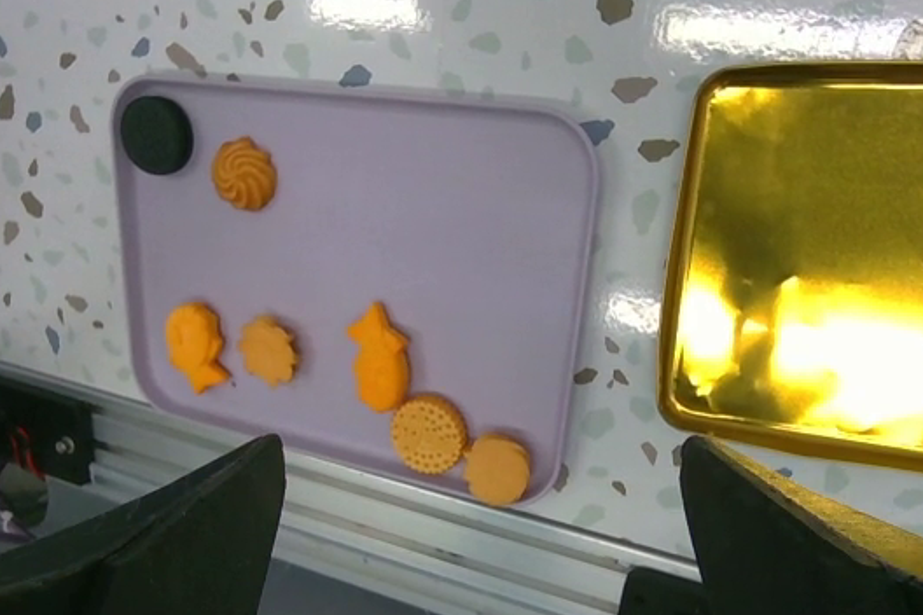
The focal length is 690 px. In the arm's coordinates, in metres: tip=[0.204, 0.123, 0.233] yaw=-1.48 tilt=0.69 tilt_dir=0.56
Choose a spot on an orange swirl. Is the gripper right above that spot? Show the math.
Orange swirl: pixel (242, 165)
Spot straight below the gripper: (639, 293)
Error right in the picture: about -0.228 m
Error up in the picture: about 0.065 m
Picture right, in the arm's axes = (cos(yaw), sin(yaw)) = (cos(-1.48), sin(-1.48)) = (0.091, -0.996)
Picture up, in the arm's axes = (-sin(yaw), cos(yaw)) = (0.996, 0.091)
Move = error right * picture right + error up * picture up = -0.228 * (0.091, -0.996) + 0.065 * (0.996, 0.091) = (0.044, 0.233) m
Target = tip + move = (0.204, 0.123) + (0.044, 0.233) = (0.248, 0.356) m
Distance to move = sqrt(0.044^2 + 0.233^2) = 0.237 m
Lined up (within 0.02 m)? 0.237 >= 0.02, so no
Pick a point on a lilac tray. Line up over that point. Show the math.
Lilac tray: pixel (436, 208)
Spot straight below the gripper: (639, 293)
Error right in the picture: about -0.111 m
Error up in the picture: about 0.041 m
Picture right, in the arm's axes = (cos(yaw), sin(yaw)) = (cos(-1.48), sin(-1.48)) = (0.091, -0.996)
Picture up, in the arm's axes = (-sin(yaw), cos(yaw)) = (0.996, 0.091)
Move = error right * picture right + error up * picture up = -0.111 * (0.091, -0.996) + 0.041 * (0.996, 0.091) = (0.031, 0.114) m
Target = tip + move = (0.204, 0.123) + (0.031, 0.114) = (0.235, 0.237) m
Distance to move = sqrt(0.031^2 + 0.114^2) = 0.118 m
Lined up before the move (within 0.02 m)? 0.118 >= 0.02, so no
